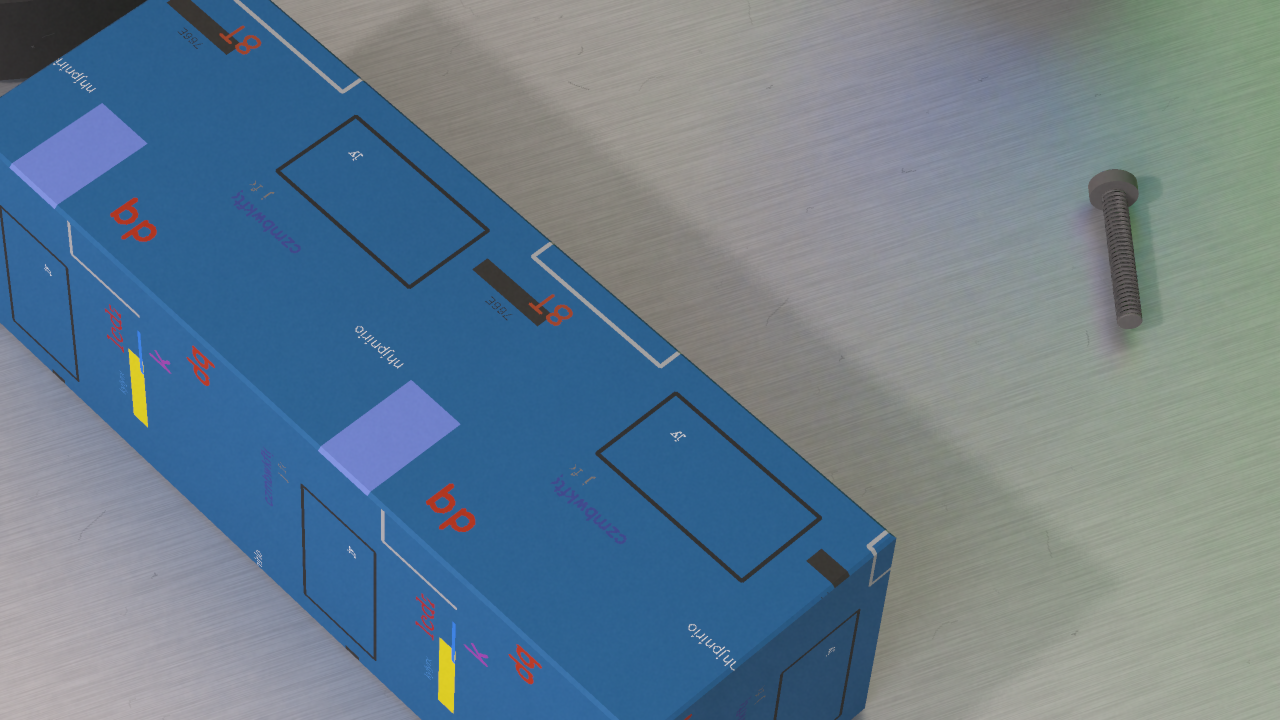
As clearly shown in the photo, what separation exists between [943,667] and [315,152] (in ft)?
0.568

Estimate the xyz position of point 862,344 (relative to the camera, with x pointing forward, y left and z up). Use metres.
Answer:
(0.932, -0.050, 0.004)

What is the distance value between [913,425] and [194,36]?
181mm

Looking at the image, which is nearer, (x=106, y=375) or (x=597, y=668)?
(x=597, y=668)

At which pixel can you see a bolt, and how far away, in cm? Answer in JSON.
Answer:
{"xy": [1115, 205], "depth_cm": 94.9}

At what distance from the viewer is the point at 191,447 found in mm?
878

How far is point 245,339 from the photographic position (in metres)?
0.841

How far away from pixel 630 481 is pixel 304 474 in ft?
0.222

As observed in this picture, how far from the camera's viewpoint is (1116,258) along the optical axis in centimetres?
94.1

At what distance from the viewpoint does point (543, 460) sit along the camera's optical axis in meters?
0.828

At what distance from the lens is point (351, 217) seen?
2.825 ft

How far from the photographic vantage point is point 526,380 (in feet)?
2.753

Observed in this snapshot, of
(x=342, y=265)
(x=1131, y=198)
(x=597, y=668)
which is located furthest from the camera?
(x=1131, y=198)

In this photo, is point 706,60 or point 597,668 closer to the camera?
point 597,668

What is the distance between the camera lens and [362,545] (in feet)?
2.749

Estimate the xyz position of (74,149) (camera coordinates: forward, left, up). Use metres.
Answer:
(0.868, 0.119, 0.044)

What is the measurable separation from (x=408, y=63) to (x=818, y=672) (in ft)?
0.690

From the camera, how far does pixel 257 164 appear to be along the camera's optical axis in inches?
34.18
